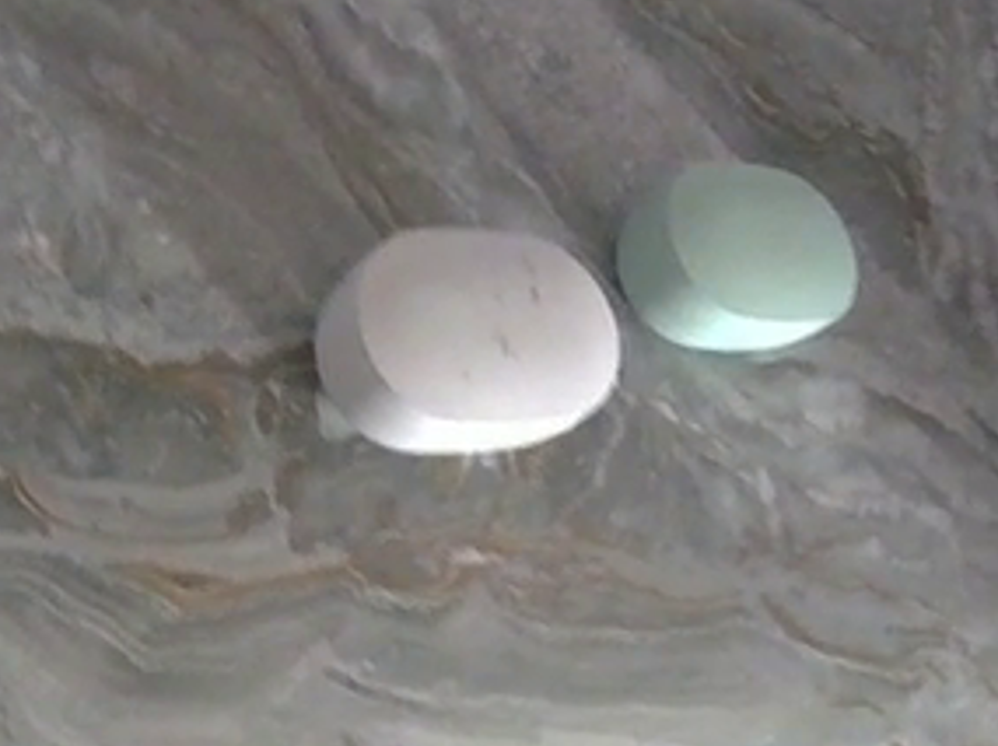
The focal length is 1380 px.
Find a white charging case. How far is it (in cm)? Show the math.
Pixel: (463, 341)
Edge pixels: (316, 341), (618, 341)
Size in pixels = 618 - 316 = 302 px
Real size ≈ 5.9 cm
Distance = focal length · real size / size in pixels = 1380 · 5.9 / 302 = 27.0 cm
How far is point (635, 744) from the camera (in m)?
0.282
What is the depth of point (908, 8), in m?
0.429
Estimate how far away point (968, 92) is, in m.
0.435
